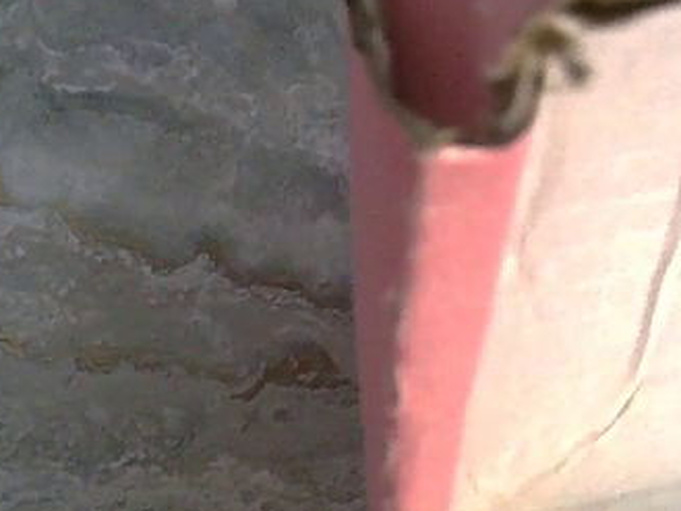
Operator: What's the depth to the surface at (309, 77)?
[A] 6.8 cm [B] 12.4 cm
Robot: B
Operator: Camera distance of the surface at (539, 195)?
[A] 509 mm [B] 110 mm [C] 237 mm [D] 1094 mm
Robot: B
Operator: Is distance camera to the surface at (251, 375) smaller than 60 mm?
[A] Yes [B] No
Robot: B
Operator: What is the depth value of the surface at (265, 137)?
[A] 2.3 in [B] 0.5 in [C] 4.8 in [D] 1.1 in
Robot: C
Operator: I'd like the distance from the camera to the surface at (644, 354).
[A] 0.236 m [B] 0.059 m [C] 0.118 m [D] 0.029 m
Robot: C
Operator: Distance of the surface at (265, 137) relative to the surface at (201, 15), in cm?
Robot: 1.9 cm.
